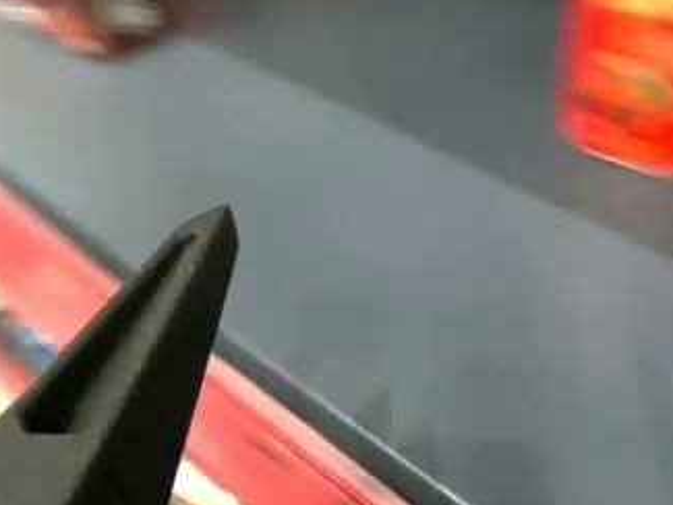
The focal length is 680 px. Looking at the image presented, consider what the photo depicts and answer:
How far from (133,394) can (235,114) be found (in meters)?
0.280

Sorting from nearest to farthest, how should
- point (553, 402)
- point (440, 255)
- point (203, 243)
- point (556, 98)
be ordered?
point (203, 243) → point (553, 402) → point (440, 255) → point (556, 98)

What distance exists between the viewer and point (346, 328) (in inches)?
9.90

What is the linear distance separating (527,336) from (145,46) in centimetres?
28.3

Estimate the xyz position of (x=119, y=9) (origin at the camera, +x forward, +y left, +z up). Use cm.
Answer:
(38.0, 11.2, 12.9)

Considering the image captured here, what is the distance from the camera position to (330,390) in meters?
0.235

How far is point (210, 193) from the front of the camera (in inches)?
12.26

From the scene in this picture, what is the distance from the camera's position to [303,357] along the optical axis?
0.245m

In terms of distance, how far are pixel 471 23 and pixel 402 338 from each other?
0.233 meters

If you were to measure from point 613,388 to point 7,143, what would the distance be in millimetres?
301

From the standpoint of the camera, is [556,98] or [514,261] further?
[556,98]

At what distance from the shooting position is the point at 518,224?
27.7cm

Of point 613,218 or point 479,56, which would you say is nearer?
point 613,218

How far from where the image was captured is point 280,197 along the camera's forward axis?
0.999 feet

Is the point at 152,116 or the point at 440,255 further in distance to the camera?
the point at 152,116

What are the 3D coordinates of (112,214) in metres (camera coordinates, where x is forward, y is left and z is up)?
(0.309, 0.093, 0.017)

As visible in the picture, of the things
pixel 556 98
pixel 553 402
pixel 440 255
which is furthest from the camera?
pixel 556 98

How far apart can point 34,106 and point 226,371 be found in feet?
0.669

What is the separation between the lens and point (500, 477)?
0.206 meters

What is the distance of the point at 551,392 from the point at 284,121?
193 millimetres

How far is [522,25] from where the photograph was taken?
1.274 ft

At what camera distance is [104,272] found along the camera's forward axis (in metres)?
0.294

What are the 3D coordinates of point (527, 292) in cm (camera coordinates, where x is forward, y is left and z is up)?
(25.2, -7.3, -1.5)
